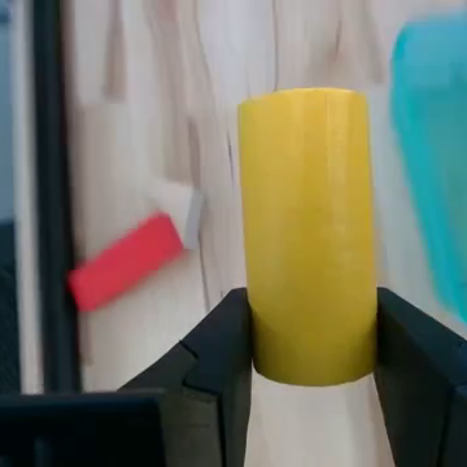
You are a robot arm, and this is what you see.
To grasp the yellow cylinder at (304, 125), what opening width is needed? Report lengths in inches.
Answer: 1.1 inches
Length of the yellow cylinder at (304, 125)?
A: 2.3 inches
B: 4.4 inches
Answer: A
Find the depth of the yellow cylinder at (304, 125).
A: 1.7 inches
B: 3.2 inches
Answer: B
